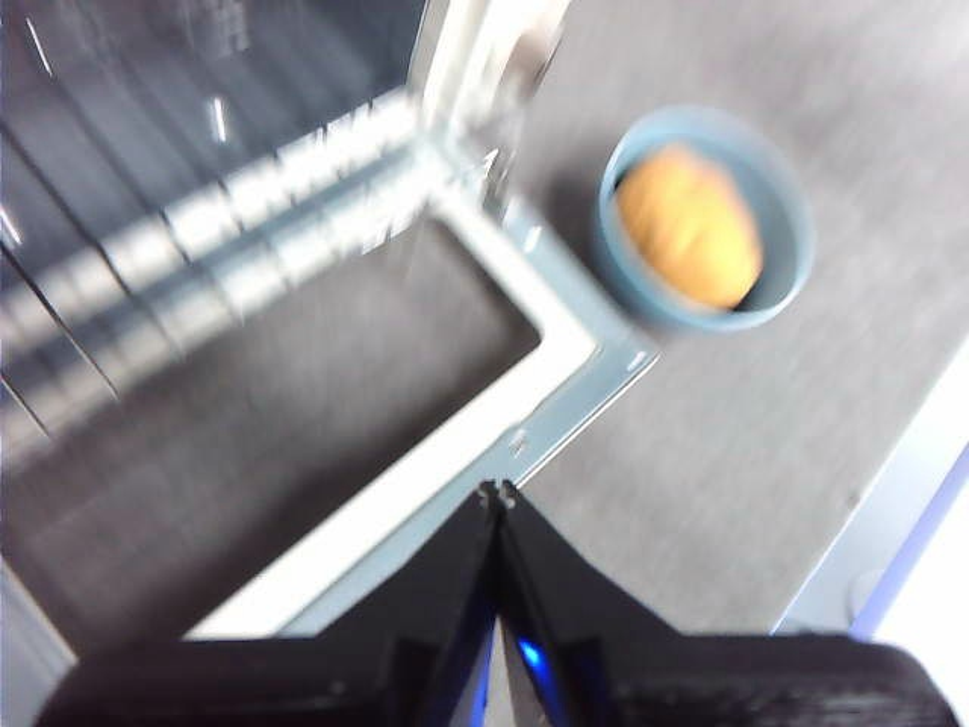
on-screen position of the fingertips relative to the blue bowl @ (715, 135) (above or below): below
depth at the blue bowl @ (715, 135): 16 inches
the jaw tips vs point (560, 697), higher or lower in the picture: higher
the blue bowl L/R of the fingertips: right
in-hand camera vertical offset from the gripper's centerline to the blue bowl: up: 2 inches
